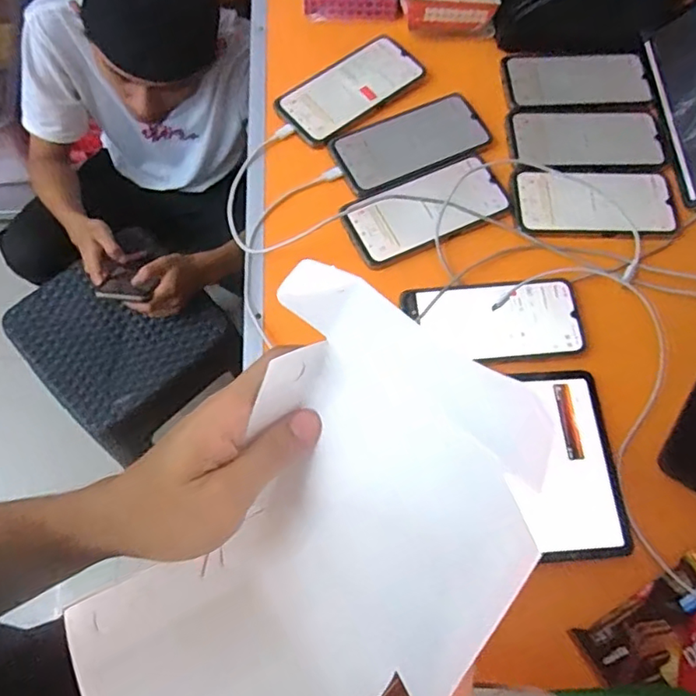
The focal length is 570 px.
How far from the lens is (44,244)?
1.016 m

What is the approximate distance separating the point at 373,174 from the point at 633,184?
0.274m

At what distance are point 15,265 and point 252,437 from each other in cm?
94.2

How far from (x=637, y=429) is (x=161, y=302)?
66.9 cm

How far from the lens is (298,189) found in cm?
60.5

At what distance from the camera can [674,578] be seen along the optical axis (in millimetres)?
459

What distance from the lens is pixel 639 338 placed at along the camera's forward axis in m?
0.534

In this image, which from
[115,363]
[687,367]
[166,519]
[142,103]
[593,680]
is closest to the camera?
[166,519]

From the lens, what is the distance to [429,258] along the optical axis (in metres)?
0.574

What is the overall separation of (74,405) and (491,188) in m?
0.698

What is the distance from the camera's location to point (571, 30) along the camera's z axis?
26.21 inches

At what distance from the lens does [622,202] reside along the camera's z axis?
59.6 centimetres

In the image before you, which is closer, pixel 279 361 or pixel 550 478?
pixel 279 361

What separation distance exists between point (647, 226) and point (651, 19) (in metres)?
0.267

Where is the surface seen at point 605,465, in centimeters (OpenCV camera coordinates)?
(22.3, 10.1, 49.4)

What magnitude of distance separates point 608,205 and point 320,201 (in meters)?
0.300

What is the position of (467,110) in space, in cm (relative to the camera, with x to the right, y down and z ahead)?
(13.2, -26.2, 63.0)

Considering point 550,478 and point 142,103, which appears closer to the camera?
point 550,478

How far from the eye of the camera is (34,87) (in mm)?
968

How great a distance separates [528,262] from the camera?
1.886 ft

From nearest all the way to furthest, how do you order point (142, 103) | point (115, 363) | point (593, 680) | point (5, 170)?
point (593, 680) → point (142, 103) → point (115, 363) → point (5, 170)

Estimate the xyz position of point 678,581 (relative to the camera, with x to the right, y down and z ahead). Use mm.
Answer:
(264, 187, 457)
